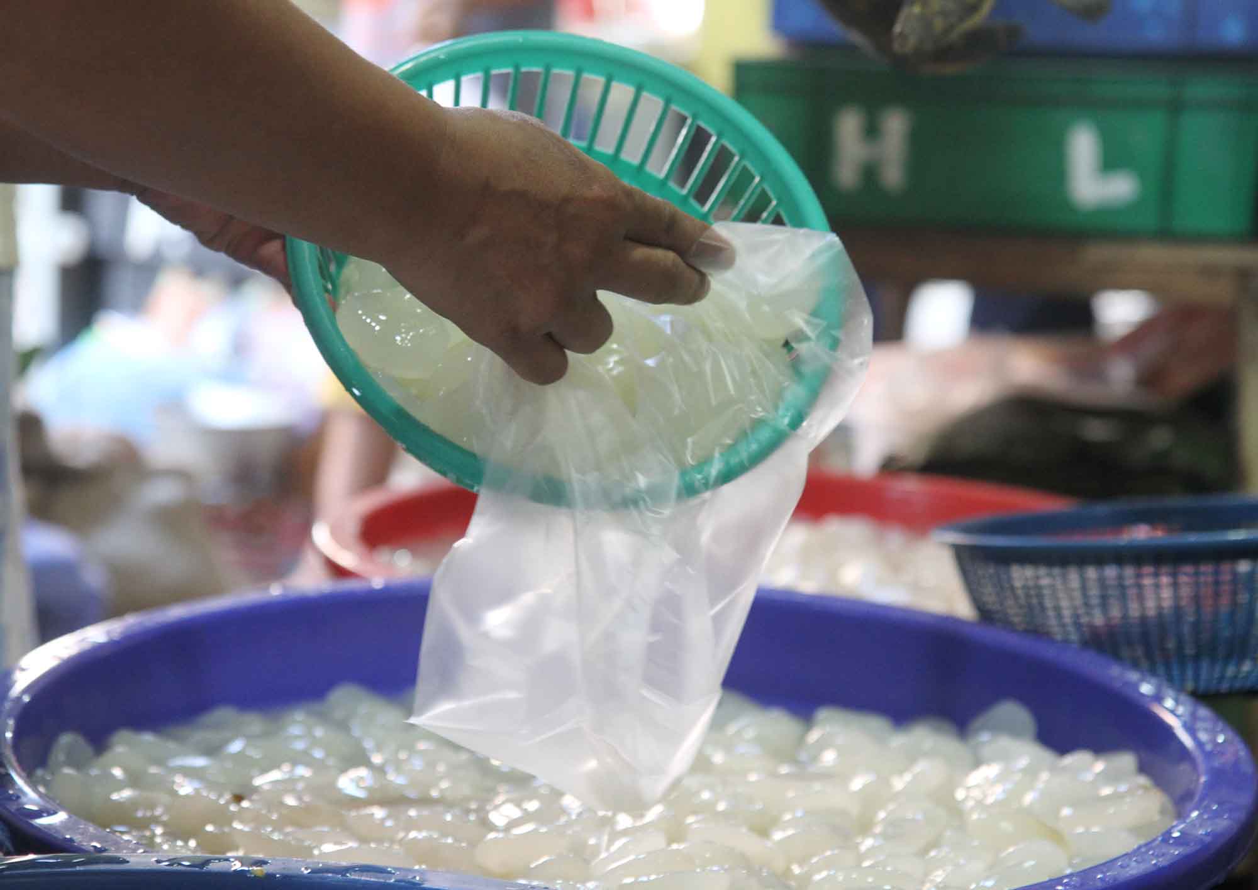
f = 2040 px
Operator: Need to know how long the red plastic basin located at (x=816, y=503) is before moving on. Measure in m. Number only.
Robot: 0.600
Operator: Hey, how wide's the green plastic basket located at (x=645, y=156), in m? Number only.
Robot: 0.247
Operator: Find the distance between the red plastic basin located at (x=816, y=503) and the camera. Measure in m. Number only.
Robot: 1.732
